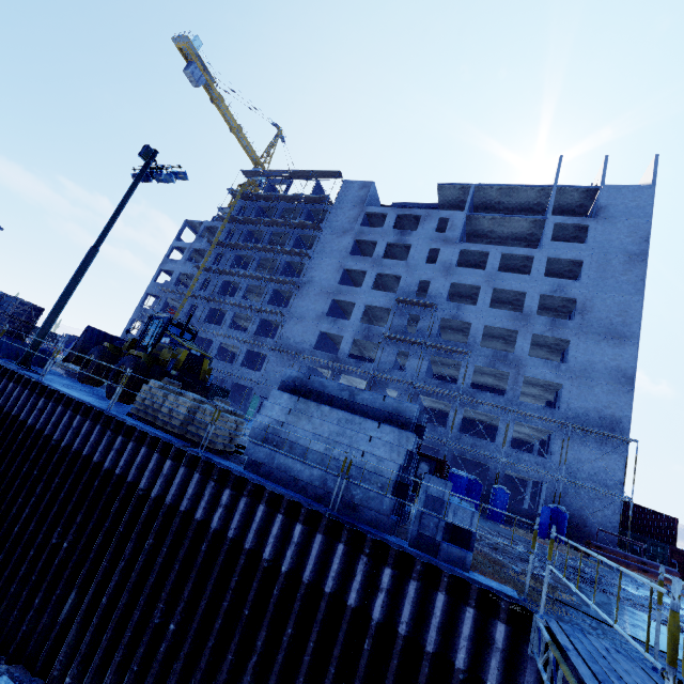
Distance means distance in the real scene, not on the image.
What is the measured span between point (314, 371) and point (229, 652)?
32.2 metres

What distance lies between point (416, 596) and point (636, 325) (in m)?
32.0

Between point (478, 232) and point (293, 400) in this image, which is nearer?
point (293, 400)

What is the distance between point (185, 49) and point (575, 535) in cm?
7552

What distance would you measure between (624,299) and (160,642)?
36595 millimetres

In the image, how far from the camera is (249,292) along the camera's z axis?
1868 inches

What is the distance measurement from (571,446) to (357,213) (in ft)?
106

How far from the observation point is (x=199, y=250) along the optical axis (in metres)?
50.2

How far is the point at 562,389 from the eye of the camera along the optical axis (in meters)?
27.9

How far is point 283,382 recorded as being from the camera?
10.2 metres

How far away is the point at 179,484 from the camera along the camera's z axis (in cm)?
859

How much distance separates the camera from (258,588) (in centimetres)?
712

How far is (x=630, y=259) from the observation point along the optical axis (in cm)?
2998

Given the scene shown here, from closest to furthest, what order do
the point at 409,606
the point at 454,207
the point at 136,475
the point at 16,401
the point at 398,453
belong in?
the point at 409,606 < the point at 398,453 < the point at 136,475 < the point at 16,401 < the point at 454,207

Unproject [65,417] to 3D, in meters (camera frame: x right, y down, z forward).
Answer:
(-8.59, 2.34, 10.63)

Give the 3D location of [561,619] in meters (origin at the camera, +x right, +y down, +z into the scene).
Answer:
(3.86, 4.87, 6.00)

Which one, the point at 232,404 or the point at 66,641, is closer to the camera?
the point at 66,641

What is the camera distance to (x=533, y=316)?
1209 inches

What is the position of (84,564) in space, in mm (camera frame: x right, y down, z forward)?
(-6535, 5666, 8695)

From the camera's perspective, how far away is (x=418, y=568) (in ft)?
20.9

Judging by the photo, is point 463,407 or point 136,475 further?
point 463,407

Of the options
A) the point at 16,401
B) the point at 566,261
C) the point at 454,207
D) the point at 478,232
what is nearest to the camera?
the point at 16,401

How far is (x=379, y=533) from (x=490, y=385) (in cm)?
3307
